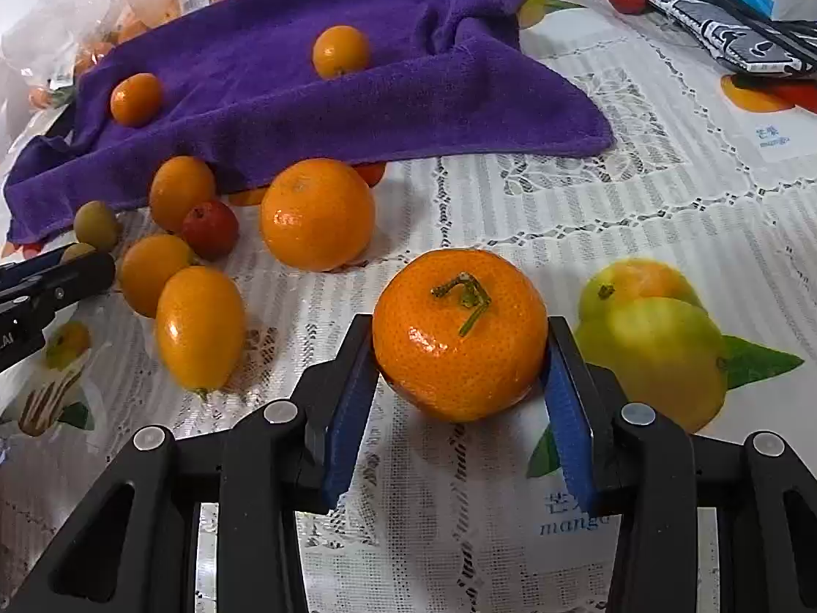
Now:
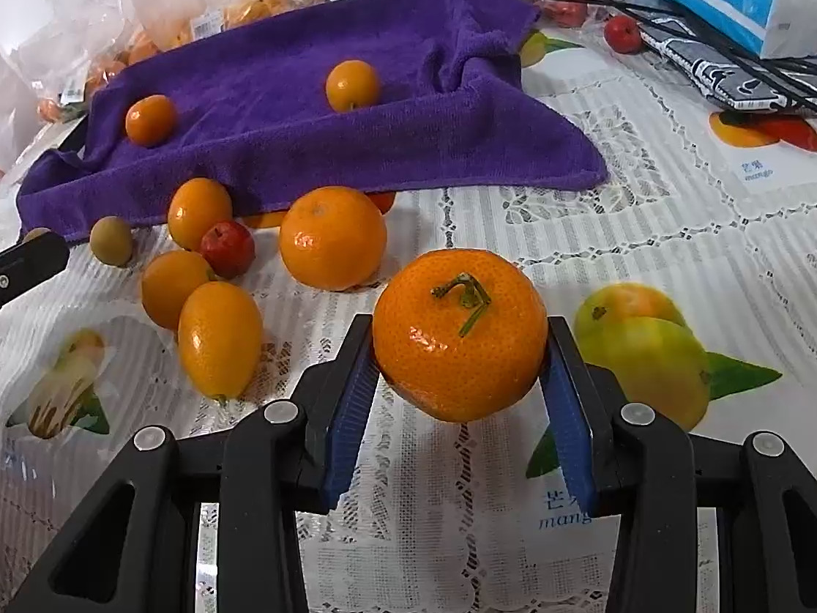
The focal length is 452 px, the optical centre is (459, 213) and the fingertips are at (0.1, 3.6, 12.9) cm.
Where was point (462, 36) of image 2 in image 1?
out of view
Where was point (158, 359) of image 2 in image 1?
[142, 350]
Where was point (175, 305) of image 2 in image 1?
[153, 291]
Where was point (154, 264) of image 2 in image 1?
[134, 249]
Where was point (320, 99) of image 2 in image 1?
[308, 68]
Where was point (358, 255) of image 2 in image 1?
[344, 233]
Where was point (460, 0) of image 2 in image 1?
out of view
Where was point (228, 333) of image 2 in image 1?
[209, 321]
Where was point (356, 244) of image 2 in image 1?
[341, 221]
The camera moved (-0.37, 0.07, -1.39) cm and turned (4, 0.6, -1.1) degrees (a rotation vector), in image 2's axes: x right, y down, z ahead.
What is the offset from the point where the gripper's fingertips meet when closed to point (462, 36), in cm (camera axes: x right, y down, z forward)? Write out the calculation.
Match in image 1: out of view, so can't triangulate
Depth by eye ≈ 23.5 cm
Right of the camera ≈ 0.2 cm
Down from the camera ≈ -9.7 cm
Offset = (right, down, depth) - fingertips = (0.2, -9.7, 23.5) - (0.1, 3.6, 12.9) = (0.1, -13.3, 10.6) cm
Would the fingertips close on that exact spot? no
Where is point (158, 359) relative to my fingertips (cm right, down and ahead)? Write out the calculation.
Match in image 1: (142, 350)
Lens distortion: too large to triangulate
Depth by eye ≈ 15.1 cm
Right of the camera ≈ -12.6 cm
Down from the camera ≈ 6.1 cm
Offset = (right, down, depth) - fingertips = (-12.6, 6.1, 15.1) - (0.1, 3.6, 12.9) = (-12.7, 2.5, 2.2) cm
Would the fingertips close on that exact spot? no
